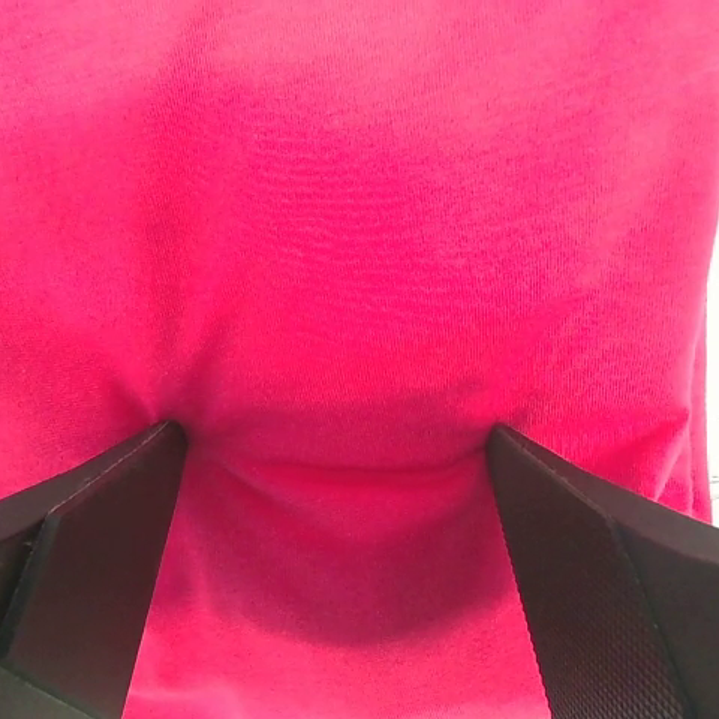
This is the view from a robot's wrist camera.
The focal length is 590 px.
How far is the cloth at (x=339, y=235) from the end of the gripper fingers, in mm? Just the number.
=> 51
